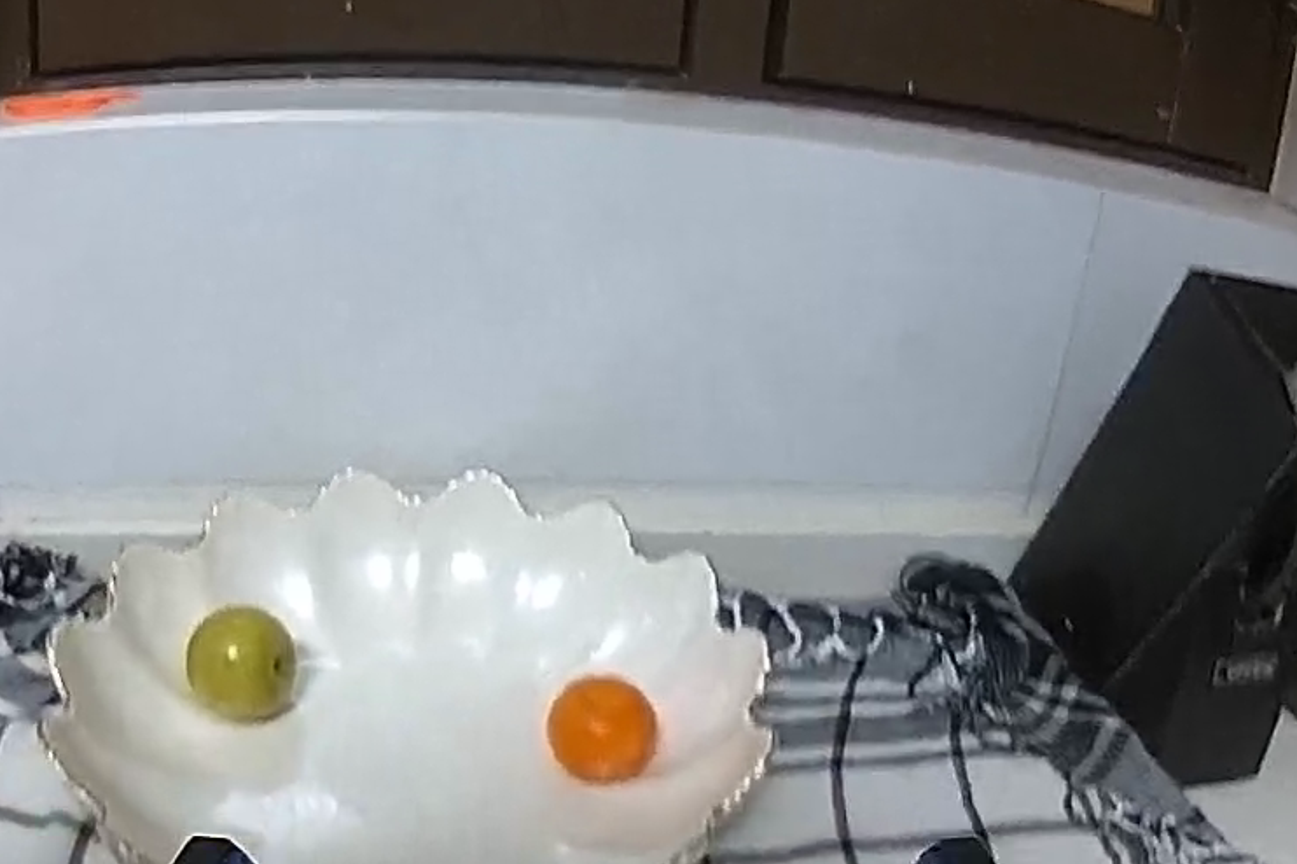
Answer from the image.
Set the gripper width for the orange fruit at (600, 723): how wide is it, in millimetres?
45 millimetres
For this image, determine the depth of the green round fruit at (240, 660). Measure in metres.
0.436 metres
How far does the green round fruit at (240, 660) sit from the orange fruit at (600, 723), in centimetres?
15.3 centimetres
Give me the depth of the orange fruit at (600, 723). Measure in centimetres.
43.2 centimetres
